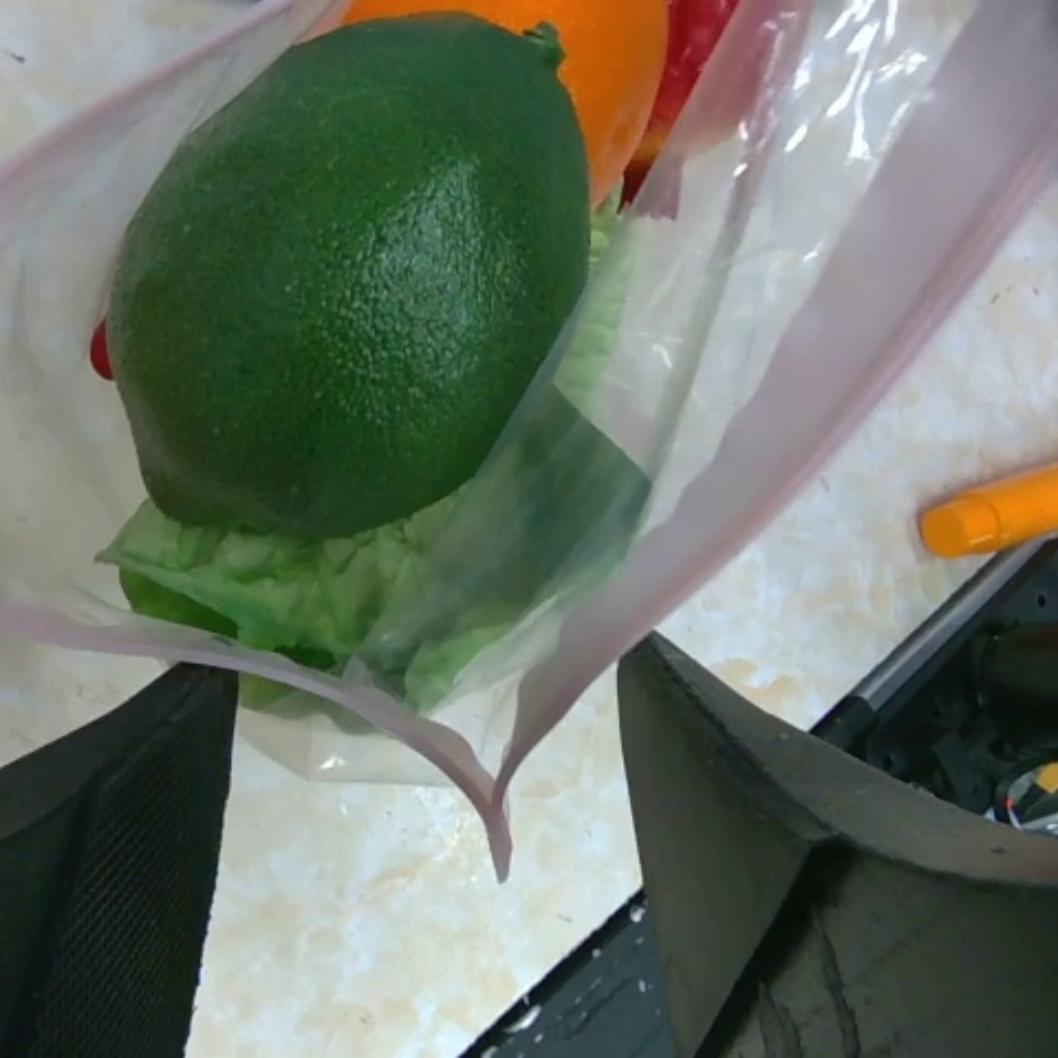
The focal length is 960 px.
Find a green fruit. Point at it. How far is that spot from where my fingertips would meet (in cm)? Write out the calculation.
Where the fingertips would meet: pixel (434, 653), depth ~ 14.9 cm
Green fruit: pixel (351, 276), depth ~ 10.9 cm
Ahead = object depth - fingertip depth = 10.9 - 14.9 = -4.0 cm
Right of the fingertips ~ -0.9 cm
Down from the fingertips ~ -4.8 cm
Total distance = sqrt(ahead**2 + right**2 + down**2) = sqrt((-4.0)**2 + (-0.9)**2 + (-4.8)**2) = 6.3 cm
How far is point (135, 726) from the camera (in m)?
0.10
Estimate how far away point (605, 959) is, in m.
0.35
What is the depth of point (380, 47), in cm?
12.1
